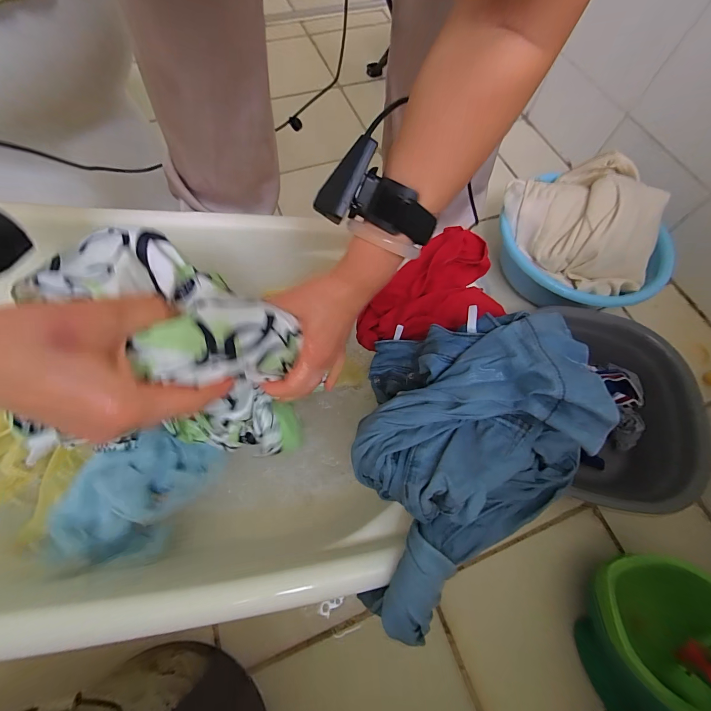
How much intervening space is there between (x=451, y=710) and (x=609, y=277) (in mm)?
700

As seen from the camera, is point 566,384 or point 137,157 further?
point 137,157

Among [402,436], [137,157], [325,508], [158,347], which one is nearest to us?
[158,347]

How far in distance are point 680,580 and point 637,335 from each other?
36.9 centimetres

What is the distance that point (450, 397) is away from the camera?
0.945ft

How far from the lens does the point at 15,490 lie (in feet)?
1.47

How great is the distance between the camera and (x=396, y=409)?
304mm

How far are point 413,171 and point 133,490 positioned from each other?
1.470 ft

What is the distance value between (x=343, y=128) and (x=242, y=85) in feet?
1.58

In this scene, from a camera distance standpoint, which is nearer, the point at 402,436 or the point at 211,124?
the point at 402,436

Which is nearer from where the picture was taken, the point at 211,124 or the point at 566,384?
the point at 566,384

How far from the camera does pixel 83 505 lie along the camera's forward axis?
1.279ft

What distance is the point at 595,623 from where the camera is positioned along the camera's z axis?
448 millimetres

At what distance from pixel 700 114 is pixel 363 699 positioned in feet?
3.80

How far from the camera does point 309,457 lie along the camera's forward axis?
488 mm

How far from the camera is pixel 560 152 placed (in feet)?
2.83

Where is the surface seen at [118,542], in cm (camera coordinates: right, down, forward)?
(-28.4, 22.4, 39.8)

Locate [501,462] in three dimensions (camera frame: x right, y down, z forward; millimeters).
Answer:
(120, 88, 274)

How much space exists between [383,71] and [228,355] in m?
1.16

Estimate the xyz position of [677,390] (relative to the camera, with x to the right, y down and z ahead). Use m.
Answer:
(0.514, 0.055, 0.530)

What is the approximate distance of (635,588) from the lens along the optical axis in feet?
1.51

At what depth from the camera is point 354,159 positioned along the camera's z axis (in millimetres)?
282

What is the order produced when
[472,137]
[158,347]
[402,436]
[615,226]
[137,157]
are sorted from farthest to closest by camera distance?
[137,157] → [615,226] → [402,436] → [472,137] → [158,347]
